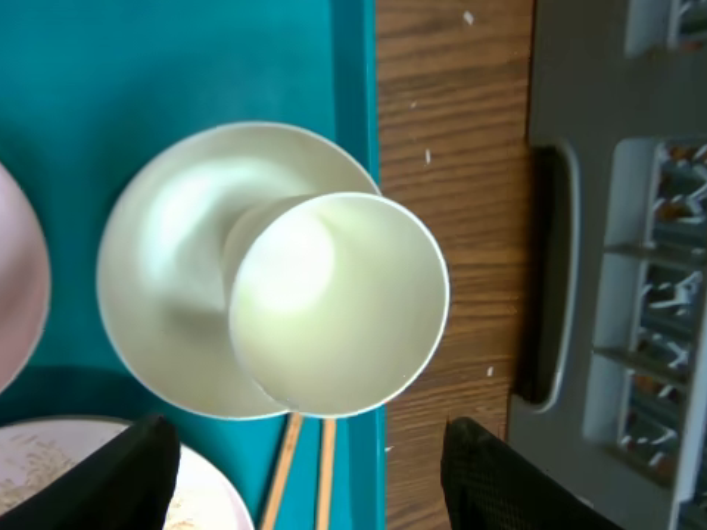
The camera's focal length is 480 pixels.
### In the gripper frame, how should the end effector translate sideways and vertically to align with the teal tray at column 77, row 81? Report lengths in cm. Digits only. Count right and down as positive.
-9.7, -5.4

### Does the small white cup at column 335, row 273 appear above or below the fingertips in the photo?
Above.

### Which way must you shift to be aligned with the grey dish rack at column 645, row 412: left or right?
right

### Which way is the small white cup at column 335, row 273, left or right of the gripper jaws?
right

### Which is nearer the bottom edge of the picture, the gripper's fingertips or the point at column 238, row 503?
The point at column 238, row 503.

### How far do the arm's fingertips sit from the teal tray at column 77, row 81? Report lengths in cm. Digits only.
17.8

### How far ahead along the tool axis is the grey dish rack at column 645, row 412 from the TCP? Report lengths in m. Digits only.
0.102

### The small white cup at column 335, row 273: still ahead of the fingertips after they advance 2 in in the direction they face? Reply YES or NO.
YES.

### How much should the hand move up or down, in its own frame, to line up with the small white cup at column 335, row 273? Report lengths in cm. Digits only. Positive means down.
2.9

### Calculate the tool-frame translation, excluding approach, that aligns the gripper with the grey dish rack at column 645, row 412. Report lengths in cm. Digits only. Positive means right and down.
16.0, 9.0

